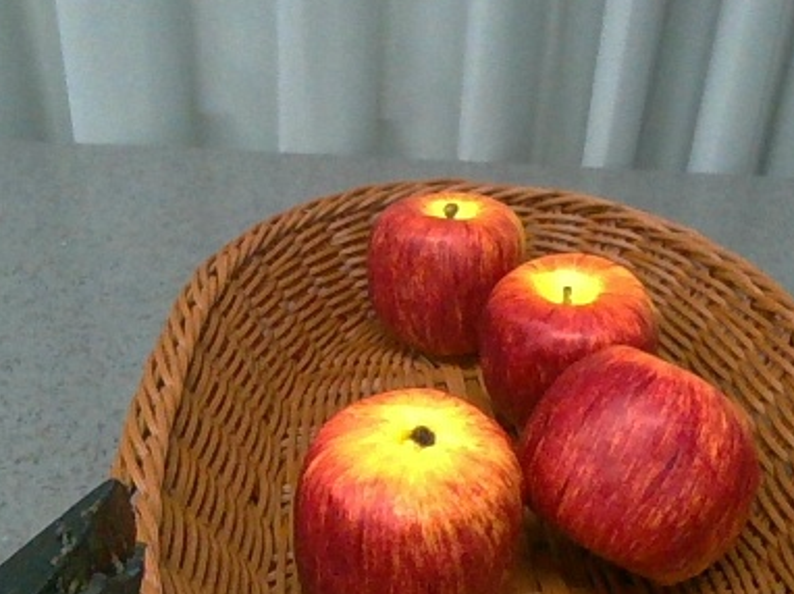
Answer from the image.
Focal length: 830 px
* **end effector tip to the apple located at (x=408, y=491) distance:** 121 mm.
